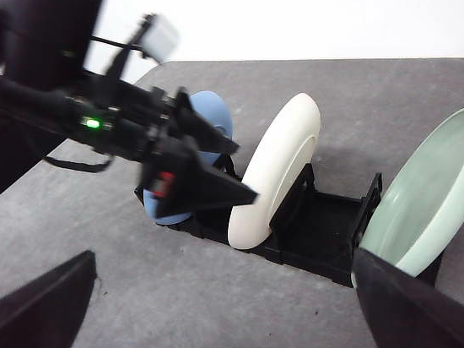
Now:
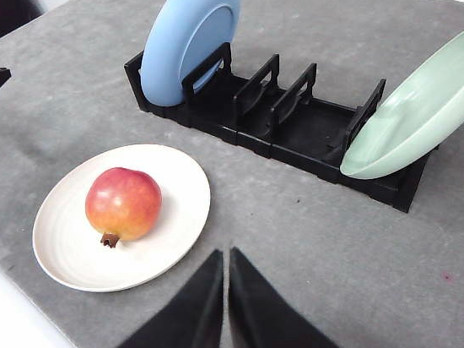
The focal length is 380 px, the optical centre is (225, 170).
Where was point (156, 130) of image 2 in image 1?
[172, 245]
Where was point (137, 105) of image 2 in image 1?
[152, 221]
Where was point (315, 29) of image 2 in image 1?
hidden
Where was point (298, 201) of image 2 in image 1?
[316, 313]
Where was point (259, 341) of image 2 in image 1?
on the gripper
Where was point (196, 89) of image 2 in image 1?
hidden
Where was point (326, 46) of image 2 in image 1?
[326, 129]
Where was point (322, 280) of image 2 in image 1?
out of view
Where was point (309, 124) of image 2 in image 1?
[317, 221]
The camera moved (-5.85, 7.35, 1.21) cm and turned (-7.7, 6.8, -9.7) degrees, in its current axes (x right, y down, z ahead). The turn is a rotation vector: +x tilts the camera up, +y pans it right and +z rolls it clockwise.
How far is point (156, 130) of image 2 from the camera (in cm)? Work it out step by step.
In image 1: (172, 245)
Lens distortion: small
Corrected for the turn = (172, 245) rotated by (7.7, -6.8, 9.7) degrees = (119, 181)
Shift in y = 181 - 130 = 51 px
Pixels from centre = 181 - 170 = 11 px
Depth = (focal length * move down - pixels from centre * move ahead) / shift = (380 * 7.35 - 11 * 1.21) / 51 = (2793 - 13.31) / 51 = 2779.69 / 51 = 54.5 cm
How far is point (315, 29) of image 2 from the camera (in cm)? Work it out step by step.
In image 1: hidden, so can't triangulate
Estimated depth: about 67.8 cm
